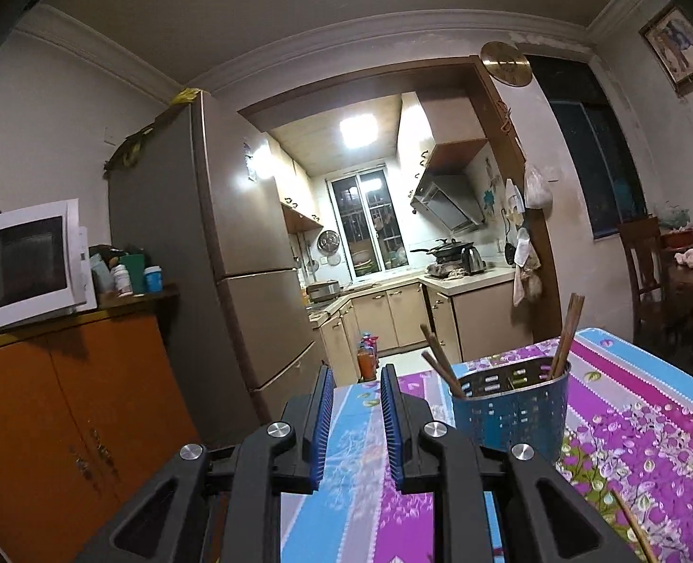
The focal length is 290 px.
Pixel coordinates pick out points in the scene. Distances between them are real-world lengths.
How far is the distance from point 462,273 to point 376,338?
1362mm

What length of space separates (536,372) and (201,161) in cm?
101.6

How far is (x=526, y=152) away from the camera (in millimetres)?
1267

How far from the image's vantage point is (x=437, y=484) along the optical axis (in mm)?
60

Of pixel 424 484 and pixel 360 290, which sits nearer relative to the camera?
pixel 424 484

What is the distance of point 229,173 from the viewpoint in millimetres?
924

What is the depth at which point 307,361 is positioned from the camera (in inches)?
46.59

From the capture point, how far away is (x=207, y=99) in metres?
0.83

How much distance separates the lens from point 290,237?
3385 mm

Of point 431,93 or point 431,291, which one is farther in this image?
point 431,291

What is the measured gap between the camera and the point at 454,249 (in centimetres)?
216.7

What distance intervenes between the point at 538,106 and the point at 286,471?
78.44 inches

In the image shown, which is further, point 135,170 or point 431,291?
point 431,291

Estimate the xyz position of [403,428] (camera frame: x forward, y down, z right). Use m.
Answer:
(0.079, 0.044, 0.017)

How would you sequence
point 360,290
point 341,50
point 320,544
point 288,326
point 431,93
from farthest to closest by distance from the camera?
1. point 360,290
2. point 431,93
3. point 341,50
4. point 288,326
5. point 320,544

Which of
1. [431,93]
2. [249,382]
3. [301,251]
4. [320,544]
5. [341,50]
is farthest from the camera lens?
[301,251]

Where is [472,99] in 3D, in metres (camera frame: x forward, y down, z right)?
(1.512, -1.207, 0.807)

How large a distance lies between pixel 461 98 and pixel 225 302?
186.0 centimetres

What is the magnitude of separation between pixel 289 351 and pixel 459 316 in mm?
1071

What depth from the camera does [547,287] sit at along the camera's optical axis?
135.3cm

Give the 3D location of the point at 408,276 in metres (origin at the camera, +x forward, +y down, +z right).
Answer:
(3.259, -0.064, 0.699)

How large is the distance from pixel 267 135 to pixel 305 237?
163.4 centimetres

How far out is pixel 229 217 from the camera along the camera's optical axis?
89.4cm
